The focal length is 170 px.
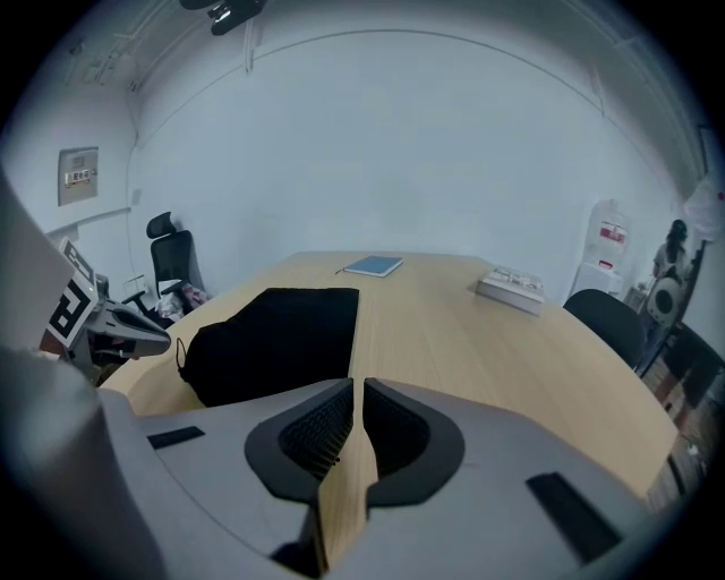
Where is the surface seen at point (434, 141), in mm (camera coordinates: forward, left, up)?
(629, -365, 739)

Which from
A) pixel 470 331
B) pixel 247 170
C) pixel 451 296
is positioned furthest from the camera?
pixel 247 170

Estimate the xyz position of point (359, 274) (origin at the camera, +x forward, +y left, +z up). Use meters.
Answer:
(0.540, -0.001, 0.057)

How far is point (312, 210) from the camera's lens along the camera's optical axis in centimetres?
85.2

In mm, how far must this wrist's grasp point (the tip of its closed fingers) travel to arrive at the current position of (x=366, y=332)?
180

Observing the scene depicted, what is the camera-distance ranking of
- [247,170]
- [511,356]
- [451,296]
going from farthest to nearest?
[247,170] → [451,296] → [511,356]

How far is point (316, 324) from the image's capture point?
0.30 m

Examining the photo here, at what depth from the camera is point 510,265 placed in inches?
32.44

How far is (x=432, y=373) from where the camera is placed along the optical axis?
20.3cm

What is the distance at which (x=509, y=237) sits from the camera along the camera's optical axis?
76.1 centimetres

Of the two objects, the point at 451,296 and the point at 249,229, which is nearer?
the point at 451,296

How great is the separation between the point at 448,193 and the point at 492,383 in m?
0.88

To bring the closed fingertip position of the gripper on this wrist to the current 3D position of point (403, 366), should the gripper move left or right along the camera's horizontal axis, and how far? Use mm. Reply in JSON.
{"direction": "right", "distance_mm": 67}

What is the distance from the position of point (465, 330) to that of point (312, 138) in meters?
1.05

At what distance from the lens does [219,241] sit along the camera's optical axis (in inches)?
39.06

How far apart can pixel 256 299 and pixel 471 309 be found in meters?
0.51

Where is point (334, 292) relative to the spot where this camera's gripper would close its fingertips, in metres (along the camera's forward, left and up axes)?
(0.310, 0.054, 0.053)

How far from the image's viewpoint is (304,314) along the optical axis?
327mm

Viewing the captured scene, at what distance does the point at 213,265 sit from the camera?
3.555 feet

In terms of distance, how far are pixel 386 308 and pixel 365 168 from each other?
2.467 ft

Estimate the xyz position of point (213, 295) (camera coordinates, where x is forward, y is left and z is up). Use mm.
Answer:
(1208, 1252, -20)

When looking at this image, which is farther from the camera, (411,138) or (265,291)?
(411,138)

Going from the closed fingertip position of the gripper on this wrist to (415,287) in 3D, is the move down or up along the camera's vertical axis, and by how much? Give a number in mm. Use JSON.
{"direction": "up", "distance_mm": 68}

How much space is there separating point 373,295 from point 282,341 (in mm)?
234

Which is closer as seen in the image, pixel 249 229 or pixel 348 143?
pixel 348 143

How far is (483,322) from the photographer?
29.5 cm

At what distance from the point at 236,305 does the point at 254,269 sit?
81.5 centimetres
